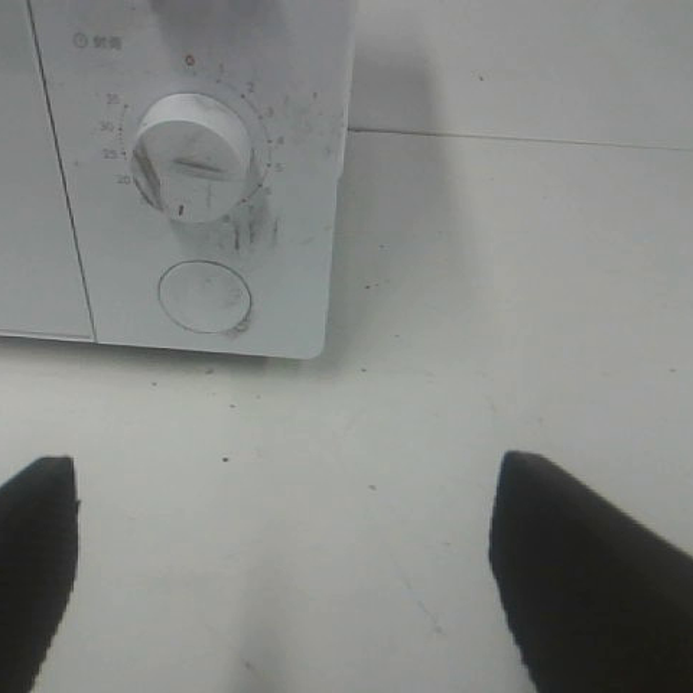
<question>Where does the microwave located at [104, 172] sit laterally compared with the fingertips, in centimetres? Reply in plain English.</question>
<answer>Close to 6 centimetres left.</answer>
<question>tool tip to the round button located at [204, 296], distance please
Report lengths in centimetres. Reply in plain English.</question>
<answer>Something like 16 centimetres.</answer>
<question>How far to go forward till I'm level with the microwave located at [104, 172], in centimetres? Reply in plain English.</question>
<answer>14 centimetres ahead.</answer>
